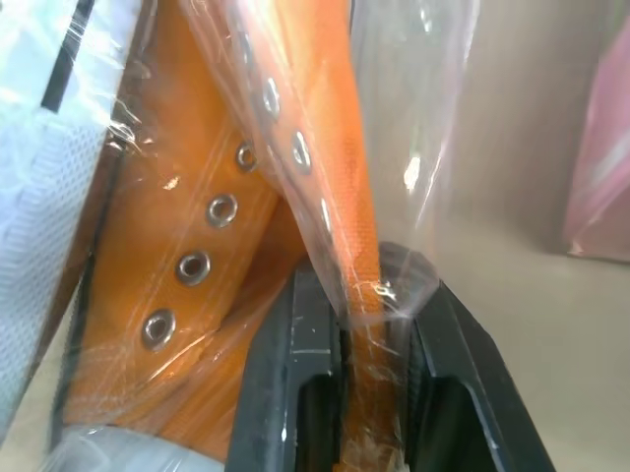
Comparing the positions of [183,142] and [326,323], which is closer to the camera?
[326,323]

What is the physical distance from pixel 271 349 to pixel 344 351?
0.013 meters

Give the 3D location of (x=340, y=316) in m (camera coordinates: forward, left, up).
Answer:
(0.066, -0.004, -0.013)

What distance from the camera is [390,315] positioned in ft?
0.212

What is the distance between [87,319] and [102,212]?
0.025 m

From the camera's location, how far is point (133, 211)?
8.7 centimetres

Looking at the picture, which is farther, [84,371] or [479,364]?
[84,371]

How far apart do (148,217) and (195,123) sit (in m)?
0.024

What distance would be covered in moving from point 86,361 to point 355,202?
7.2 centimetres

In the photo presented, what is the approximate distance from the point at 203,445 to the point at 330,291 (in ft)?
0.174

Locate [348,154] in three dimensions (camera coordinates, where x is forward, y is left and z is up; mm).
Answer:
(65, -6, 14)

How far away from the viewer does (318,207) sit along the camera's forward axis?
65 mm

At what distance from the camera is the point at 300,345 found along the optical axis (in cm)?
6.1

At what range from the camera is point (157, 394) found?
94 millimetres

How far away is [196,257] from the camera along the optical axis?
0.093 meters

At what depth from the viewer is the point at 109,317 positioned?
88 millimetres

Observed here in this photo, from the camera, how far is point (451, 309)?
0.068m

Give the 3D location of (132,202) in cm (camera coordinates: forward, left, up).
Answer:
(8.6, 4.1, 0.8)

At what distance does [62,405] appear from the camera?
0.290ft

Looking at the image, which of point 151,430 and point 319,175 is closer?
point 319,175
